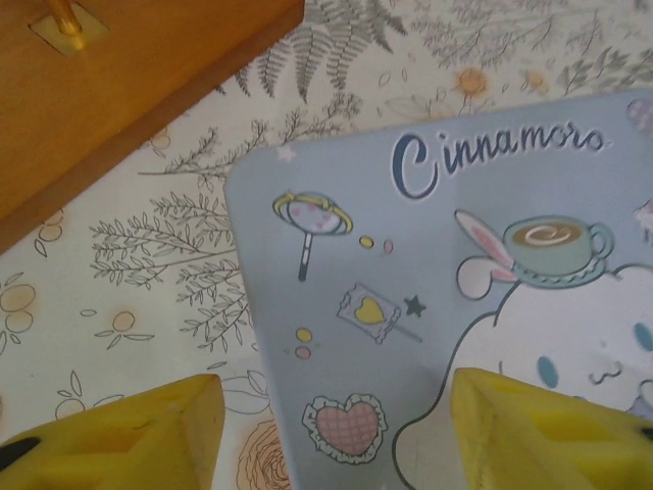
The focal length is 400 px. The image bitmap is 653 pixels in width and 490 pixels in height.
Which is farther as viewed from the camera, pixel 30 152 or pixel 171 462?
pixel 30 152

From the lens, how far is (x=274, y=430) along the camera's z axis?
159 mm

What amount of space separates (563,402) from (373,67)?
209 millimetres

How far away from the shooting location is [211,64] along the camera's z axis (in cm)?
19.7

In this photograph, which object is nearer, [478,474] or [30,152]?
[478,474]

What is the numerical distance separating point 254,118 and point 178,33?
56 millimetres

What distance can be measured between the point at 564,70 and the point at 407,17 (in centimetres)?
10.9

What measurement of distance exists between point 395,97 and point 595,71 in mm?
147

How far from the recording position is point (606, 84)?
259mm

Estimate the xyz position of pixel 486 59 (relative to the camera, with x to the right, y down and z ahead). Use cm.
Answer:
(9.9, -11.8, 25.0)

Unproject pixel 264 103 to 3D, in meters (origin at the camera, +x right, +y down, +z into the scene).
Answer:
(-0.035, -0.076, 0.212)

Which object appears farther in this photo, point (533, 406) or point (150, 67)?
point (150, 67)

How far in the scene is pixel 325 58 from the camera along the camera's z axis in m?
0.23

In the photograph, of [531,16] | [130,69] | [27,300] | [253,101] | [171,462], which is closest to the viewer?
[171,462]

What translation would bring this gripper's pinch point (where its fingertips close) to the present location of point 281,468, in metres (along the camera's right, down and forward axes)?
(-0.021, 0.053, 0.061)

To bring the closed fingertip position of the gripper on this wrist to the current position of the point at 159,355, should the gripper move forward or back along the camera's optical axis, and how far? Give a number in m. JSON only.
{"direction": "forward", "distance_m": 0.067}

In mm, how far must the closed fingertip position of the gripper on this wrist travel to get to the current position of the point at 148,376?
100

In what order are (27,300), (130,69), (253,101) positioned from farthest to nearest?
(253,101) → (130,69) → (27,300)

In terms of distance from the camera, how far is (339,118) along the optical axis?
0.708 ft

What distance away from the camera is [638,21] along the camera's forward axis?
287 mm

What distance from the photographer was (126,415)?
72mm

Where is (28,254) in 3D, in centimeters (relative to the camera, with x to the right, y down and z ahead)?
(-12.8, 0.4, 16.7)

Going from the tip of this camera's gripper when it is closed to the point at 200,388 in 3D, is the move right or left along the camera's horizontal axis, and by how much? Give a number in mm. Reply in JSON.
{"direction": "left", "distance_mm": 29}

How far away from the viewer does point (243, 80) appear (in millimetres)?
215

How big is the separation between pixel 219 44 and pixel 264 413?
0.18 m

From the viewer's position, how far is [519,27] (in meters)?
0.27

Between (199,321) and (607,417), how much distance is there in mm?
144
